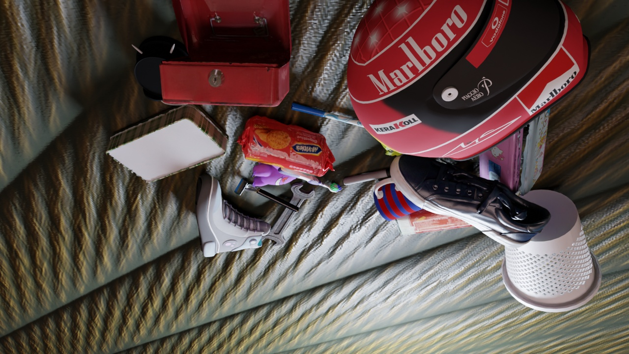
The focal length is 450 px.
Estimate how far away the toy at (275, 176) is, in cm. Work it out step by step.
Opposite edges: (253, 177), (295, 177)
Actual size ≈ 8.1 cm
Apparent size = 295 − 253 = 42 px
Distance = focal length × actual size ÷ apparent size = 450 × 8.1 ÷ 42 = 86.8 cm
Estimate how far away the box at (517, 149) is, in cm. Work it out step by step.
Opposite edges: (479, 173), (547, 127)
Actual size ≈ 14.5 cm
Apparent size = √((547 − 479)² + (173 − 127)²) = 82 px
Distance = focal length × actual size ÷ apparent size = 450 × 14.5 ÷ 82 = 79.6 cm
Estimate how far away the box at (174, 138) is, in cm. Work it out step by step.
Opposite edges: (121, 164), (217, 124)
Actual size ≈ 19.0 cm
Apparent size = √((217 − 121)² + (164 − 124)²) = 104 px
Distance = focal length × actual size ÷ apparent size = 450 × 19.0 ÷ 104 = 82.2 cm
